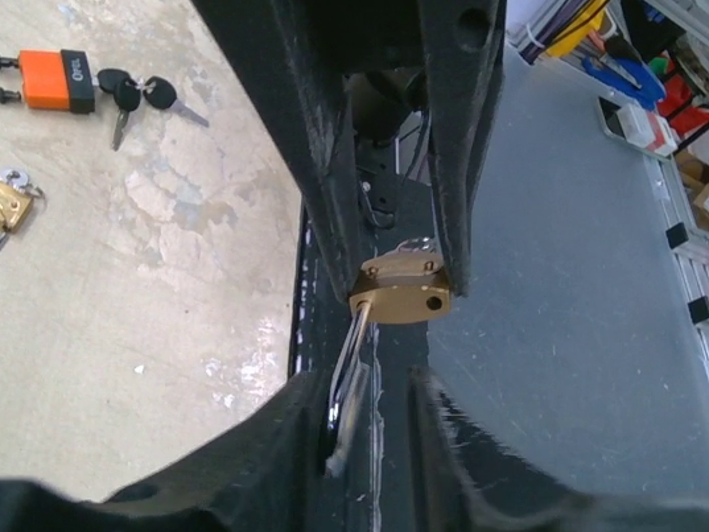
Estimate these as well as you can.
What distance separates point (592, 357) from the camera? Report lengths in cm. 55.9
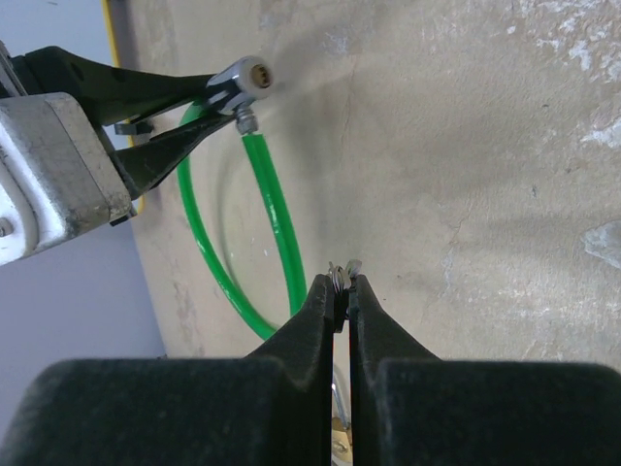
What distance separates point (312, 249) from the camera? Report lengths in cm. 29.6
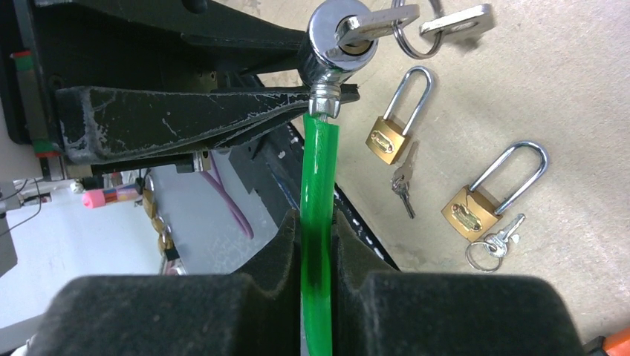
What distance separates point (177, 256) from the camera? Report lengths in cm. 72.4
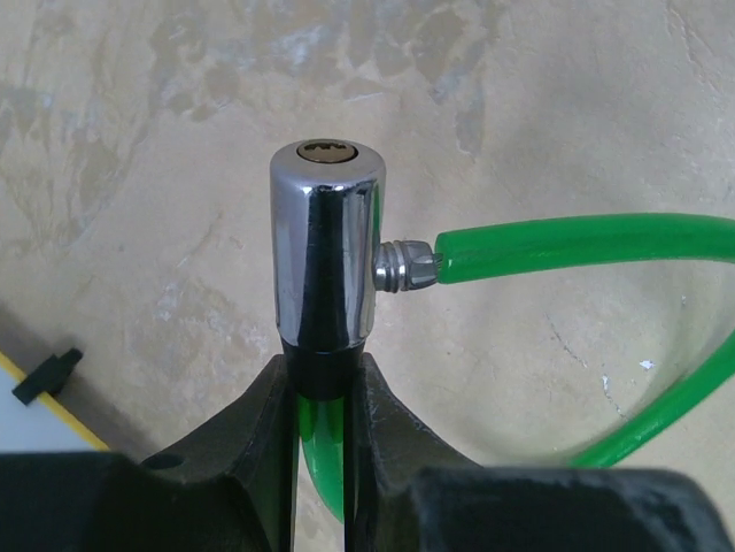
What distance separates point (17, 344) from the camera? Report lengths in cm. 31.7
